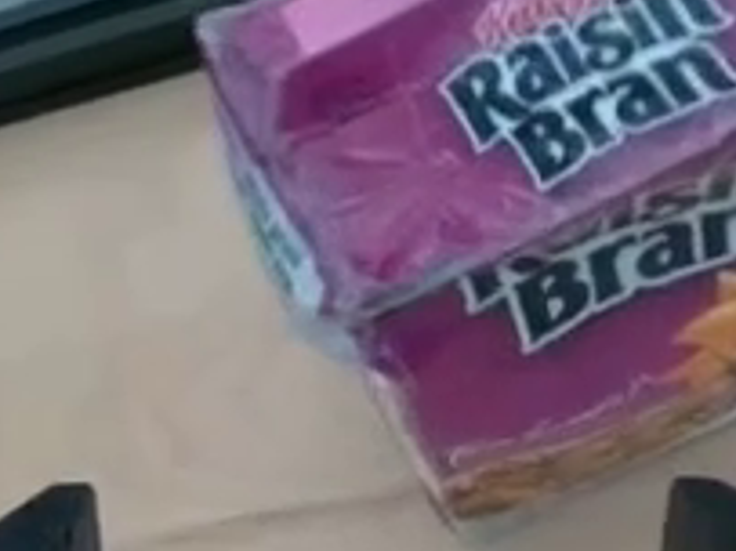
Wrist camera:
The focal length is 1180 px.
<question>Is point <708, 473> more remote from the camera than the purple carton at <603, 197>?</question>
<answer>yes</answer>
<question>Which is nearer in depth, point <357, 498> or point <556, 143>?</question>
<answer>point <556, 143></answer>
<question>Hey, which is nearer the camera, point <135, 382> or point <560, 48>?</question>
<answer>point <560, 48></answer>
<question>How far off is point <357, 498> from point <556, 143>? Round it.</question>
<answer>0.13 m</answer>
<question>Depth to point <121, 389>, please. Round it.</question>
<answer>0.26 m</answer>
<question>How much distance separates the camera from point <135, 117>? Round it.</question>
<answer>0.29 m</answer>
